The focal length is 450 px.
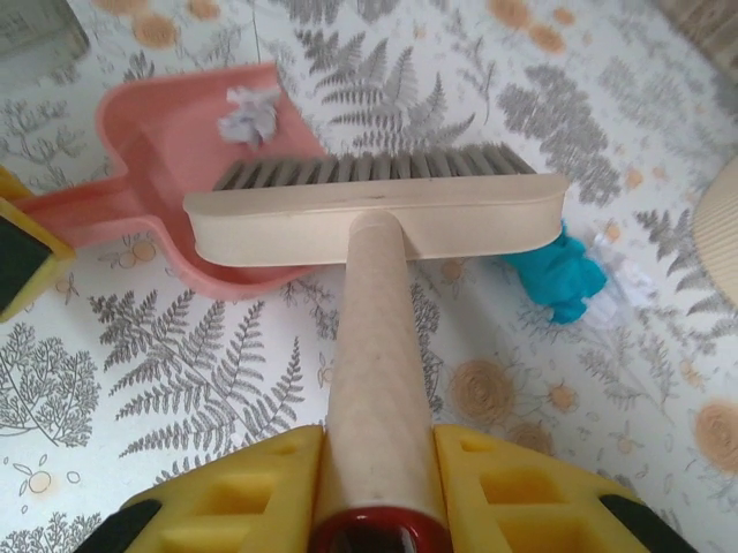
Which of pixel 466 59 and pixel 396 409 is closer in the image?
pixel 396 409

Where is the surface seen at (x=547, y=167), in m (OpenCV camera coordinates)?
(0.131, -0.082, 0.337)

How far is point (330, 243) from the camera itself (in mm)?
175

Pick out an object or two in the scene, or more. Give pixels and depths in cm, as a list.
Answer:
- cream brush (375,213): 16.8 cm
- teal scrap (559,274): 26.7 cm

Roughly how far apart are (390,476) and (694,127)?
1.481ft

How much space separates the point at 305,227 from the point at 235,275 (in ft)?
0.23

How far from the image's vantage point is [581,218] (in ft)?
1.08

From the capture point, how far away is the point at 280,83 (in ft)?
1.02

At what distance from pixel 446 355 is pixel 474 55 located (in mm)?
244

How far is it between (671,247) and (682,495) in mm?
174

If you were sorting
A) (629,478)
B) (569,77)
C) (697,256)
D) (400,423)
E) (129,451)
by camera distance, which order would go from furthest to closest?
(569,77), (697,256), (629,478), (129,451), (400,423)

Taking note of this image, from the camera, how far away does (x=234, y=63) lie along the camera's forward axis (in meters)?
0.31

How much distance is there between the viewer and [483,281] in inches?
11.55

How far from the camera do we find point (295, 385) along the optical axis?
0.25 meters

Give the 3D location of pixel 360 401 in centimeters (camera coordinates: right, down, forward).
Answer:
(-0.2, 2.5, 9.0)

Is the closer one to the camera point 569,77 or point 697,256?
point 697,256

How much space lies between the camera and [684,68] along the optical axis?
41.3cm

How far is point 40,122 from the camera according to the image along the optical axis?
0.26 metres
